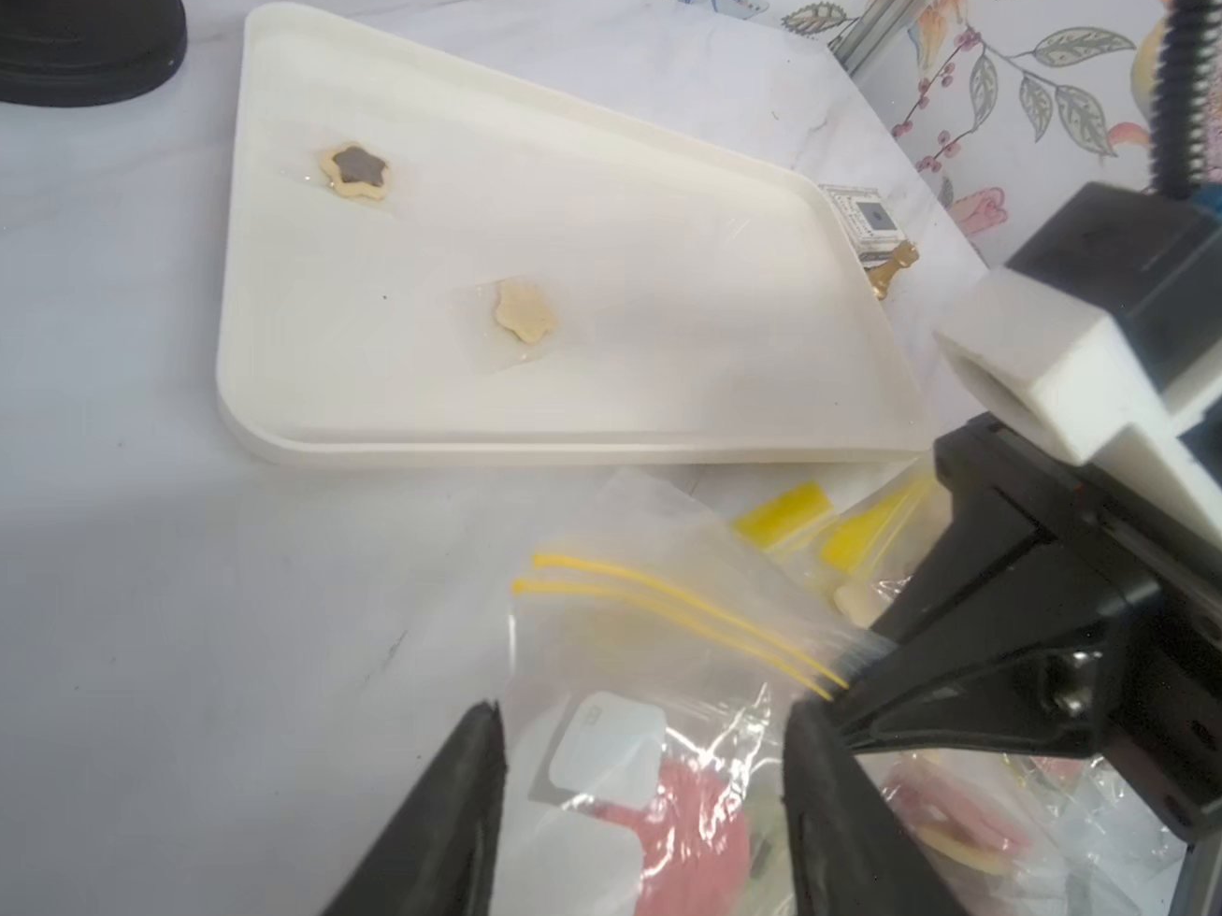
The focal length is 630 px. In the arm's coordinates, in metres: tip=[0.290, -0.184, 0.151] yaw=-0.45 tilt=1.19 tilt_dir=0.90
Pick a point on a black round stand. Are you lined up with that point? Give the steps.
Black round stand: at (3, 14)
Spot straight below the gripper: (427, 827)
Error right in the picture ~ -0.211 m
Error up in the picture ~ 0.227 m
Picture right, in the arm's axes = (cos(yaw), sin(yaw)) = (cos(-0.45), sin(-0.45)) = (0.900, -0.435)
Picture up, in the arm's axes = (-sin(yaw), cos(yaw)) = (0.435, 0.900)
Move = error right * picture right + error up * picture up = -0.211 * (0.900, -0.435) + 0.227 * (0.435, 0.900) = (-0.091, 0.296) m
New position = tip + move = (0.290, -0.184) + (-0.091, 0.296) = (0.199, 0.112) m
Length of the move = sqrt((-0.091)**2 + 0.296**2) = 0.310 m
Lined up (within 0.02 m)? 0.310 >= 0.02, so no
